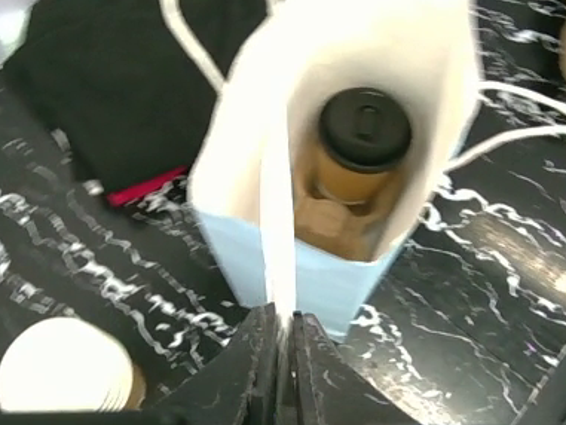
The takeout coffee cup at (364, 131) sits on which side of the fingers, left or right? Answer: Right.
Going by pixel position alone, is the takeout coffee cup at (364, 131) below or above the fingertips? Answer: In the camera image, the takeout coffee cup at (364, 131) is above the fingertips.
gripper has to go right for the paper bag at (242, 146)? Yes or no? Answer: no
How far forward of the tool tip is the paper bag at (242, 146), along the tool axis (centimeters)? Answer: 24.1 cm.
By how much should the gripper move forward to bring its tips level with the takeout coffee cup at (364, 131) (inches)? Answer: Close to 12.7 in.
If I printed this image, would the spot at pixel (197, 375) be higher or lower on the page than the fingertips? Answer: The spot at pixel (197, 375) is lower in the image.
